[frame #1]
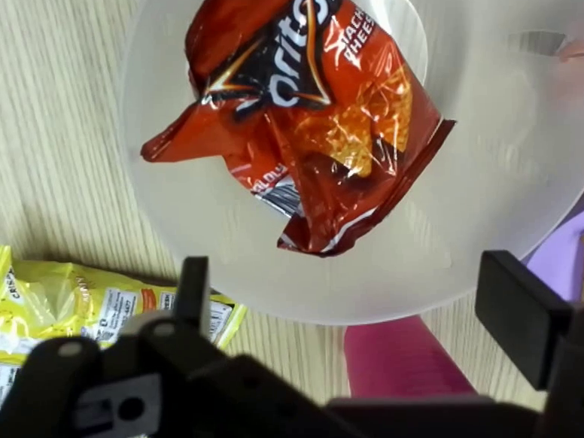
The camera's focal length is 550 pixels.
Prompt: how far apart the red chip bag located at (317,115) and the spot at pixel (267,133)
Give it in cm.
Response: 2.6 cm

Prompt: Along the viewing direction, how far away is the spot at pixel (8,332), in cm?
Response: 30.4 cm

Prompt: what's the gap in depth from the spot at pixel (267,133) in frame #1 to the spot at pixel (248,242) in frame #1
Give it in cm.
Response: 4.6 cm

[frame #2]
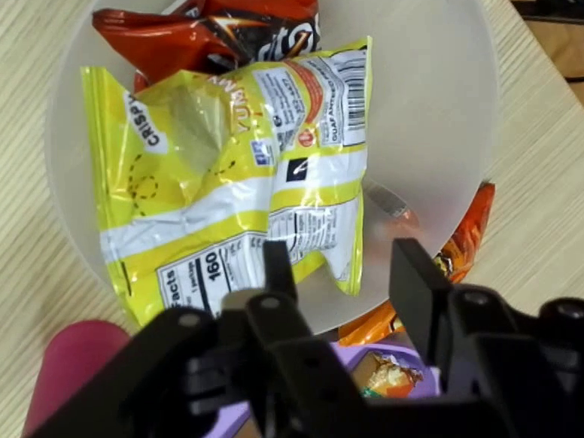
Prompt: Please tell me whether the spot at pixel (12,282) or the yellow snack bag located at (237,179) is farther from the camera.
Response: The spot at pixel (12,282)

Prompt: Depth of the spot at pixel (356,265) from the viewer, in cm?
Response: 27.5 cm

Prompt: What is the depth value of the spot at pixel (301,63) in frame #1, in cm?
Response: 22.4 cm

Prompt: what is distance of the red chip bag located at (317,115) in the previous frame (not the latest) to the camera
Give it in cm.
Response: 24.6 cm

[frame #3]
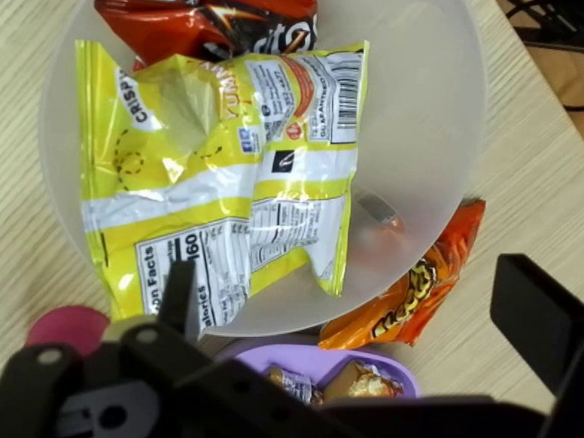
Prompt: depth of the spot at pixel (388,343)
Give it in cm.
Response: 43.3 cm

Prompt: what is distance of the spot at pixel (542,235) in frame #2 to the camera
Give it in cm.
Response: 43.2 cm

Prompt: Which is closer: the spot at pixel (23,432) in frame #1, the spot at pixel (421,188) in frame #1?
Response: The spot at pixel (23,432) in frame #1

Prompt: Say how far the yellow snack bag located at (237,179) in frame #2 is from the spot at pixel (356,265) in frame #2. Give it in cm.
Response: 9.5 cm

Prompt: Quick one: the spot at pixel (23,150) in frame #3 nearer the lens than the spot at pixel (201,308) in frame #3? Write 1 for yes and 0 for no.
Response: 0

